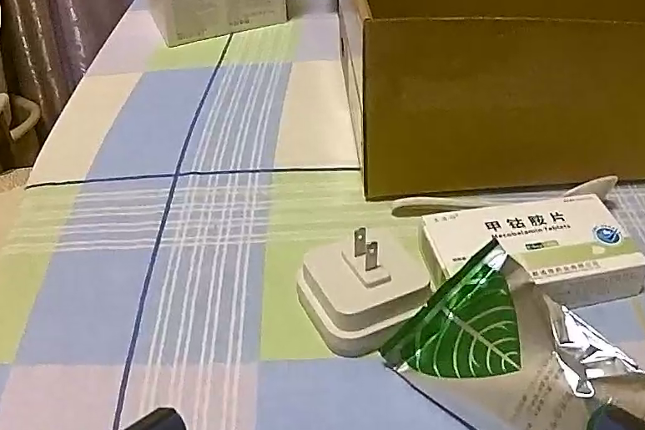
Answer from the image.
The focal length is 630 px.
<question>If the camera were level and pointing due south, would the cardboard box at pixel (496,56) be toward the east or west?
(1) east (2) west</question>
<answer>2</answer>
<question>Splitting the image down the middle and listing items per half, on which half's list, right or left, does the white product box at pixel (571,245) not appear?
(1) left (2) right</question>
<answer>1</answer>
